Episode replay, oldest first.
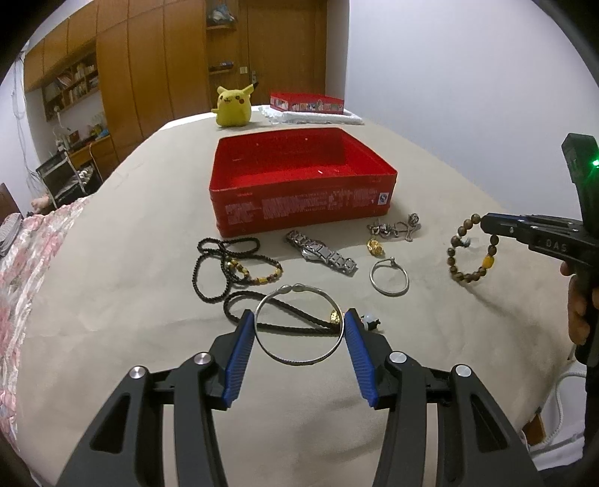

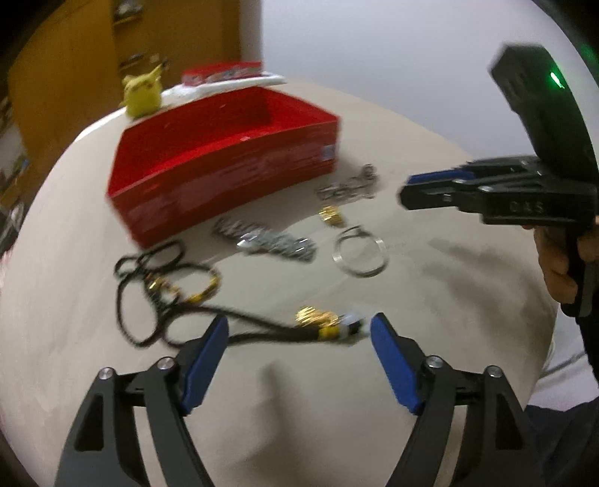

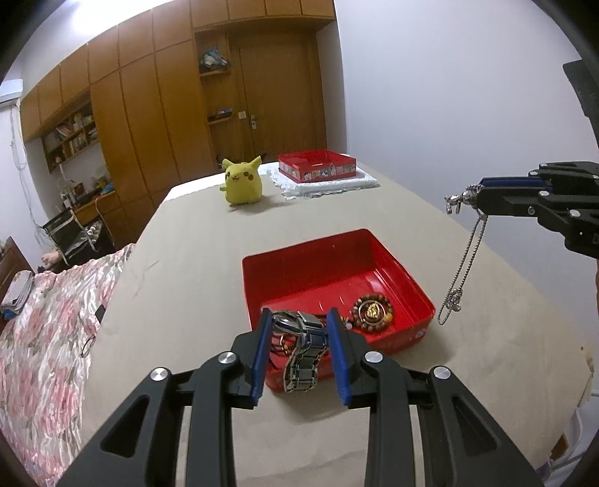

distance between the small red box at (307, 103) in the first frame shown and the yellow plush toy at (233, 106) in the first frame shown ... 27.4 cm.
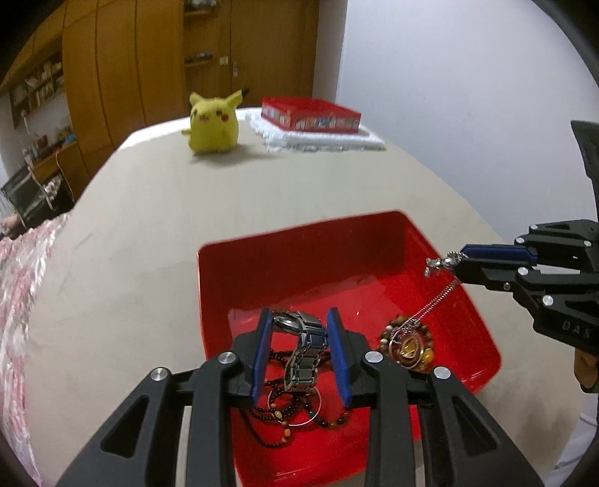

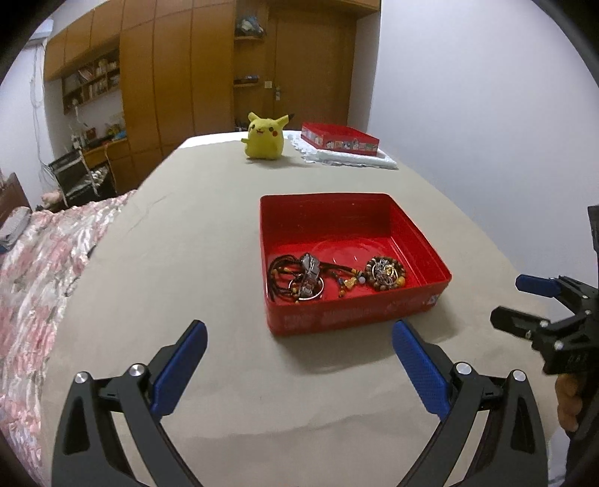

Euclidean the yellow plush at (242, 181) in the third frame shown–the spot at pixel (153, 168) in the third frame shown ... 170.0 cm.
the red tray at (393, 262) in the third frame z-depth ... 37.3 cm.
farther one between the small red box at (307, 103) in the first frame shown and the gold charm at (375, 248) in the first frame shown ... The small red box.
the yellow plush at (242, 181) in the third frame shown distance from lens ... 67.1 cm.
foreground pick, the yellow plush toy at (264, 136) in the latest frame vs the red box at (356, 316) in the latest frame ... The red box.
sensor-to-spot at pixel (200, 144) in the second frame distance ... 31.3 cm.
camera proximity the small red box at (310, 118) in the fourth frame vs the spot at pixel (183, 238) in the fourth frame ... The spot at pixel (183, 238) in the fourth frame.
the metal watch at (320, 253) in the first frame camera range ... 25.3 cm.
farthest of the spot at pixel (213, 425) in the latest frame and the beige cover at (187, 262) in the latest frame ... The beige cover at (187, 262) in the latest frame.
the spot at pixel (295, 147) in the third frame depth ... 258.3 cm.
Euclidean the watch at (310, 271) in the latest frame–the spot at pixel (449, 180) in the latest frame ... 133.4 cm.
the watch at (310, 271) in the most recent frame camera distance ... 31.8 cm.
